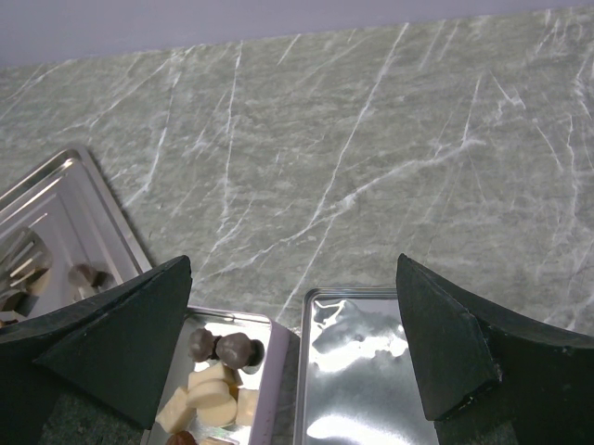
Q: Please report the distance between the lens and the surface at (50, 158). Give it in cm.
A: 51.7 centimeters
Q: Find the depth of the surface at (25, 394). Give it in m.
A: 0.063 meters
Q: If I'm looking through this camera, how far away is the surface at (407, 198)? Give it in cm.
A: 36.5 centimeters
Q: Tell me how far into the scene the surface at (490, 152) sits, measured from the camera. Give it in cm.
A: 36.5 centimeters
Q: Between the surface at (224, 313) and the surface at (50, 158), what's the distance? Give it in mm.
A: 380 millimeters
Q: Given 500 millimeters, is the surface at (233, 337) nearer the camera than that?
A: Yes
